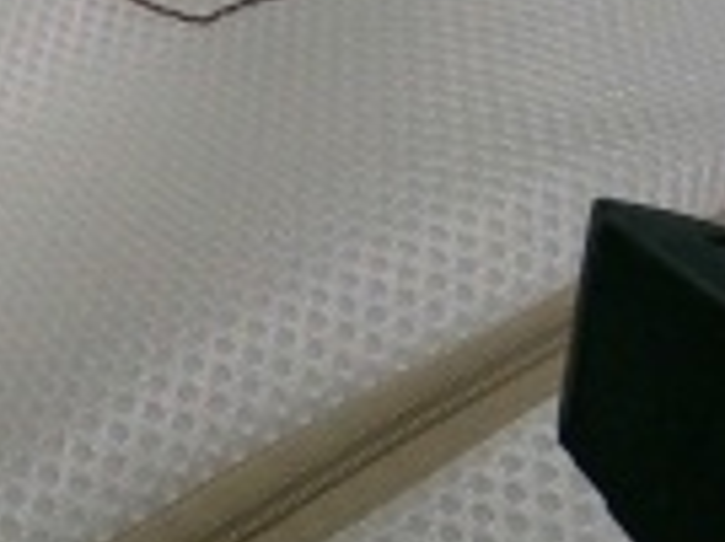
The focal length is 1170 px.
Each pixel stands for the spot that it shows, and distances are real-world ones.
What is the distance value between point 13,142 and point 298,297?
58mm

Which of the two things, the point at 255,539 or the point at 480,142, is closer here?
the point at 255,539

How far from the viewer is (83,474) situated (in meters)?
0.16

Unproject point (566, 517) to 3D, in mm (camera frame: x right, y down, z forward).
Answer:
(27, 34, 177)

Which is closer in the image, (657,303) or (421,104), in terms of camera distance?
(657,303)

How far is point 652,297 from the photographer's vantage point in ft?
0.32

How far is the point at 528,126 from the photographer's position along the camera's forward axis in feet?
0.74

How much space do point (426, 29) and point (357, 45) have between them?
1.6 centimetres

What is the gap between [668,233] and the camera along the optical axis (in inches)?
3.95

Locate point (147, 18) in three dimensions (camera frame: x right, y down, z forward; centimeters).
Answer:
(-4.2, -4.9, 22.4)

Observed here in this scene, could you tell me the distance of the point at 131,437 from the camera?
0.16 meters

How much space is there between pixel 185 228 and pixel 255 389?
0.108 ft

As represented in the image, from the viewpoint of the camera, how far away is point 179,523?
15.8 centimetres

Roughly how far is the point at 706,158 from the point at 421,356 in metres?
0.08

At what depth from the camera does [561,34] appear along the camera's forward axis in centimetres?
24.5

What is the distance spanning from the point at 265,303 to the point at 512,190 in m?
0.05

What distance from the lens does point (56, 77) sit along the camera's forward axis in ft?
0.68

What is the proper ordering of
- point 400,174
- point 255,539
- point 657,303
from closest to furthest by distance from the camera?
point 657,303
point 255,539
point 400,174

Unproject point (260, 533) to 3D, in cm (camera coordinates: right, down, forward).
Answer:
(-1.4, 3.6, 16.2)

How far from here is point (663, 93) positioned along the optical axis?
24.3 centimetres

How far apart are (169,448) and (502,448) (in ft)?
0.16

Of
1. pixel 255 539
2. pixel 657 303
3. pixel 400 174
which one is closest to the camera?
pixel 657 303
